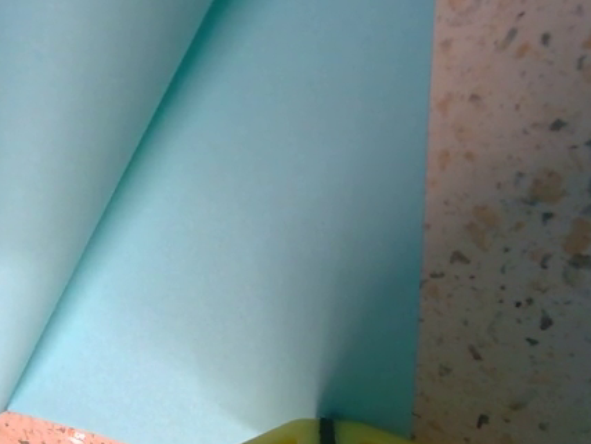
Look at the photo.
The distance between the lens and point (424, 170) is 6.9 cm.
The vector from point (363, 40) to point (530, 133) has a length of 2.3 cm.
Seen from the camera, point (71, 331) lies at a depth of 11.3 cm.
The range from the camera to point (89, 14) is 7.3 cm.
